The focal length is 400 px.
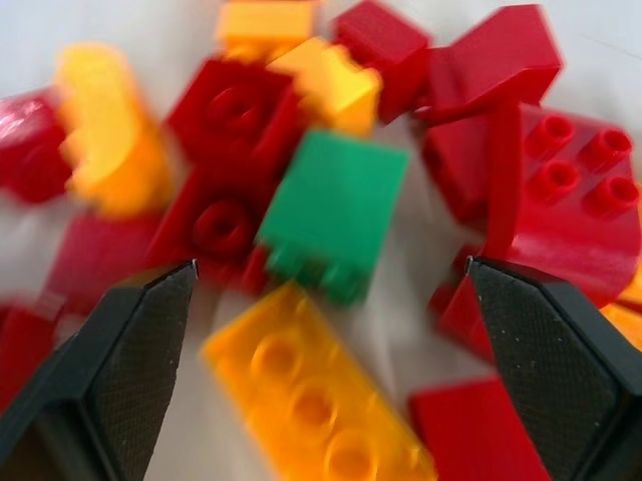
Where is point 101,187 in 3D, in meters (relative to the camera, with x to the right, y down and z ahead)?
(-0.060, -0.014, 0.110)

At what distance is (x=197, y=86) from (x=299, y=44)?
4.1 centimetres

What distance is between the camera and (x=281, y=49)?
139mm

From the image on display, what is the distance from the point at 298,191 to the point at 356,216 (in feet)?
0.058

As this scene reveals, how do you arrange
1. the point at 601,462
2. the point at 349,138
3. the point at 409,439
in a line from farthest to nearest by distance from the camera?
1. the point at 349,138
2. the point at 409,439
3. the point at 601,462

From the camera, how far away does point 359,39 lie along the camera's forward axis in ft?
0.447

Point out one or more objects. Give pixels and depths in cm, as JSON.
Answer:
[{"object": "green block", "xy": [334, 211], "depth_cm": 10.5}]

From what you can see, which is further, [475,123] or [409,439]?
[475,123]

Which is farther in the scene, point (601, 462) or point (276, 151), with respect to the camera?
point (276, 151)

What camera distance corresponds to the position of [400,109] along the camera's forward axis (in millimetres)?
149

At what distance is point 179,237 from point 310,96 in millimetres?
59

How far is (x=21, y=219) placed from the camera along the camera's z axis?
0.141 meters

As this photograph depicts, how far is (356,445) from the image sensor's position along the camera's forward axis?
0.091 meters

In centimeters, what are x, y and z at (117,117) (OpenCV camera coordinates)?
(-5.9, -3.7, 11.8)

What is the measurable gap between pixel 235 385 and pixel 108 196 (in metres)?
0.065

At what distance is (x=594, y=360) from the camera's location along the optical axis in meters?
0.061

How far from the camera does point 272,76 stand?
0.116 meters

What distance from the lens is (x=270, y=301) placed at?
10.7 cm
